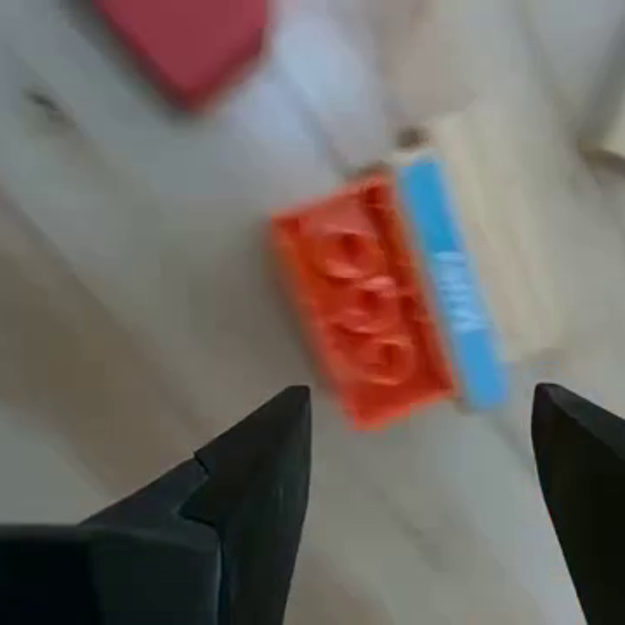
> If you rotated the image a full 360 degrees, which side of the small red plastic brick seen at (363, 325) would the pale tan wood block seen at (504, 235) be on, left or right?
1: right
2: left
1
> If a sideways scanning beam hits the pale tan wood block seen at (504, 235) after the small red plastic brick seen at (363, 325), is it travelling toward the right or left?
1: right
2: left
1
